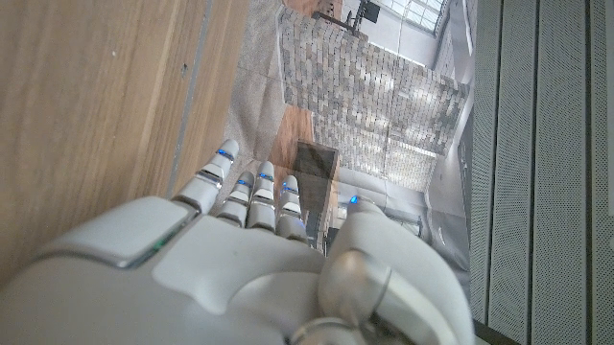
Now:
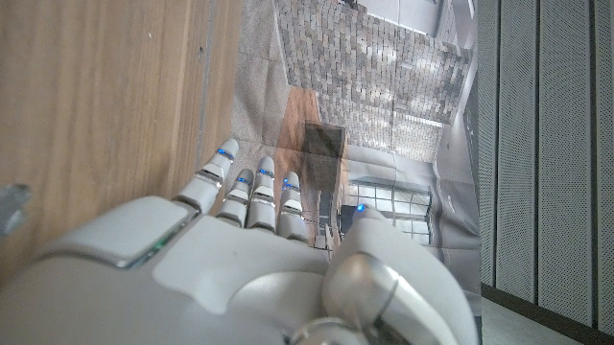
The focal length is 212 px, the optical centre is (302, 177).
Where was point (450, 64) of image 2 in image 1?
[446, 97]
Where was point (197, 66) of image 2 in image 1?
[179, 82]
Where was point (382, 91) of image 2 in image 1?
[377, 117]
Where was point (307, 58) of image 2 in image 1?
[305, 79]
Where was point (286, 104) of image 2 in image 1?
[280, 122]
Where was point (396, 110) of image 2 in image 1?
[391, 137]
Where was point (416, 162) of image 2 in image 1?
[408, 190]
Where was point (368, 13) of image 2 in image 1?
[369, 42]
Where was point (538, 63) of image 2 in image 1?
[536, 103]
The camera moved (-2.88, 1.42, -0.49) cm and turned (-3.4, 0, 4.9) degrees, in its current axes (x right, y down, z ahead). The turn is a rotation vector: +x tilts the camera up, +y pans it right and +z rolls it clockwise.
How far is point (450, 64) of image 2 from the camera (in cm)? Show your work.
In image 1: (446, 97)
Lens distortion: small, but non-square pixels can throw off triangulation
Estimated depth ≈ 74.7 cm
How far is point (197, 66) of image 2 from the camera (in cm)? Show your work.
In image 1: (179, 82)
Lens distortion: small, but non-square pixels can throw off triangulation
Estimated depth ≈ 23.8 cm
